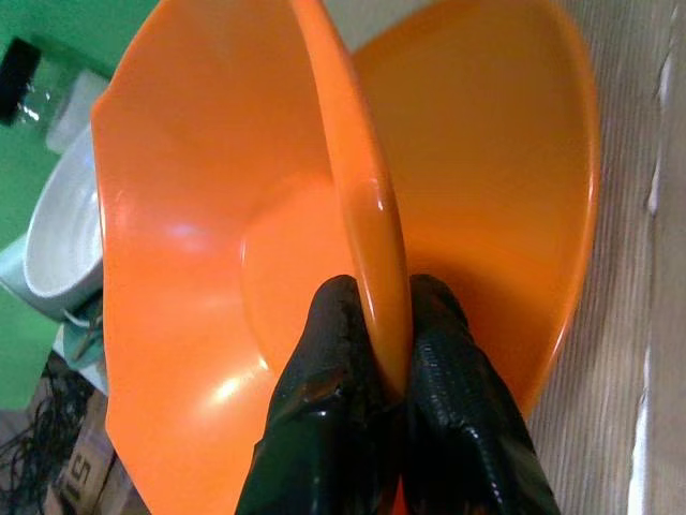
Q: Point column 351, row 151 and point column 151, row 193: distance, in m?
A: 0.158
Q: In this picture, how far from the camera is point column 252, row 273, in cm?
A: 19.4
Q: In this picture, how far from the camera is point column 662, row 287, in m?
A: 0.116
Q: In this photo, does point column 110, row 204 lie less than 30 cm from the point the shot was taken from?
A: Yes.
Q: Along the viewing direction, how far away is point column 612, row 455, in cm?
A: 11.2
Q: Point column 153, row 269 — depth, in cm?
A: 20.3
